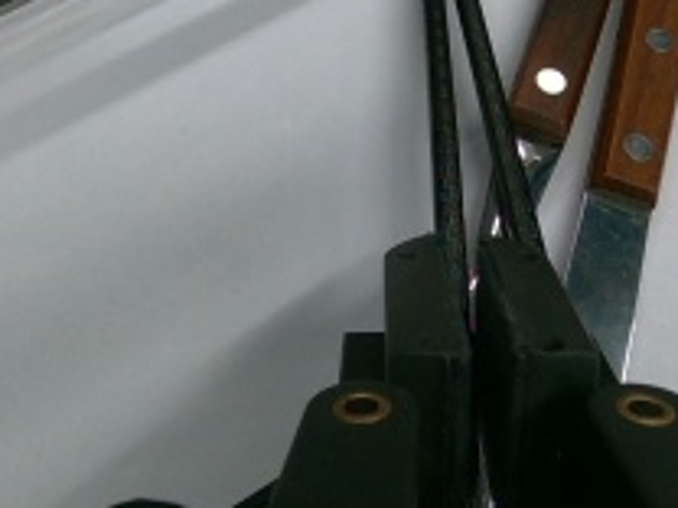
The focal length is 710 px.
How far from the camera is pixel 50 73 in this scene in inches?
5.73

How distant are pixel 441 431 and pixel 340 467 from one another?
1.9 cm

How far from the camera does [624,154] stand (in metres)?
0.130

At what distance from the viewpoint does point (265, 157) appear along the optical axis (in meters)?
0.139

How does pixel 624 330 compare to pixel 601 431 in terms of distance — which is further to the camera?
pixel 624 330

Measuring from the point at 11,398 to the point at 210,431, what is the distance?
0.033 metres

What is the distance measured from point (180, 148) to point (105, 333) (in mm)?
38

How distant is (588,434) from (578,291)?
57 millimetres

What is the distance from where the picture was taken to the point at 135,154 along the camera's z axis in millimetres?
139

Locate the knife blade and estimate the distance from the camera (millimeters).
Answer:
(601, 278), 124 millimeters

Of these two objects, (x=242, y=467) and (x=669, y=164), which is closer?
(x=242, y=467)

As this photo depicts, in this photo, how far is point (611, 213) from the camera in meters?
0.129

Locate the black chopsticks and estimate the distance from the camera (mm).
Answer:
[444,105], 141 mm

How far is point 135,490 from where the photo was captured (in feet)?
0.374

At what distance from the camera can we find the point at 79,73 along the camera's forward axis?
146 millimetres

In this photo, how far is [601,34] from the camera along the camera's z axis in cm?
14.9

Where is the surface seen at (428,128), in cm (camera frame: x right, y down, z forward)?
(1.8, -2.5, 14.2)

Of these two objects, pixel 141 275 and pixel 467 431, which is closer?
pixel 467 431

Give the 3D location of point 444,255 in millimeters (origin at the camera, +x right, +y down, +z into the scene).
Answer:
(16, 0, 103)
